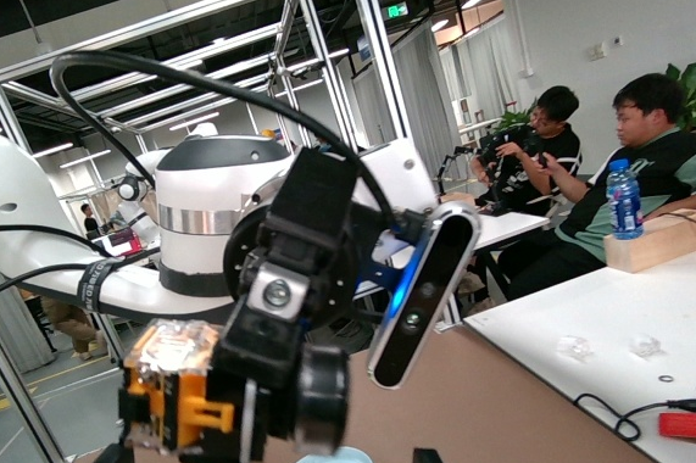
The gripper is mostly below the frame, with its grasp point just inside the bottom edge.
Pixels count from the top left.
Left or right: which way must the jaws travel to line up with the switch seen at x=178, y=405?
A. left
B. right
A
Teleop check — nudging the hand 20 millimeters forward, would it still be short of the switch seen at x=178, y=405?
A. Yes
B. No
A
